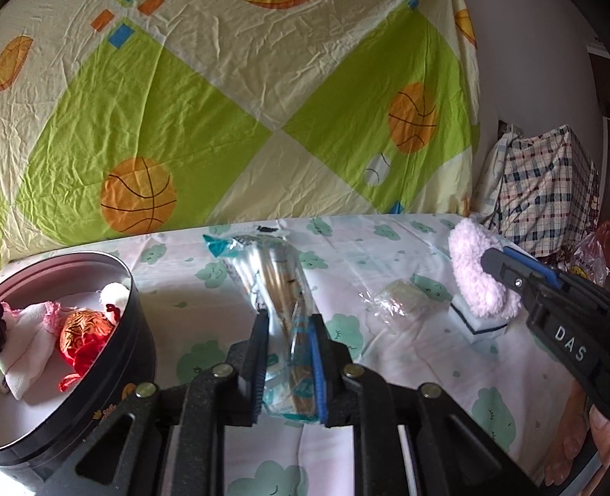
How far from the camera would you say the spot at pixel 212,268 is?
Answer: 12.5 in
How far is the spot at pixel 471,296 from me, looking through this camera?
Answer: 5.7 in
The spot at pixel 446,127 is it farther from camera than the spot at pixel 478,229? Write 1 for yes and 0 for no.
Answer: 1
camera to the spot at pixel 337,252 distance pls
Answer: 14.4 in
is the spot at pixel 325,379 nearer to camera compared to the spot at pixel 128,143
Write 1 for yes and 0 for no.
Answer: 1
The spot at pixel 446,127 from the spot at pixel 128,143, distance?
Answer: 24.9 in
